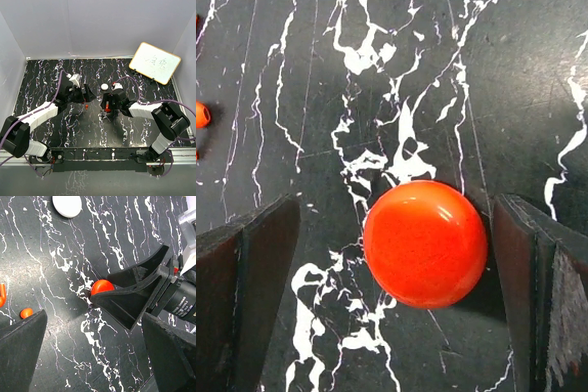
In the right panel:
> How far is the round red charging case at (424, 243) displaced sideways from the gripper fingers?
1.1 cm right
> camera to the round red charging case at (424, 243) distance pls
Roughly 14.6 cm
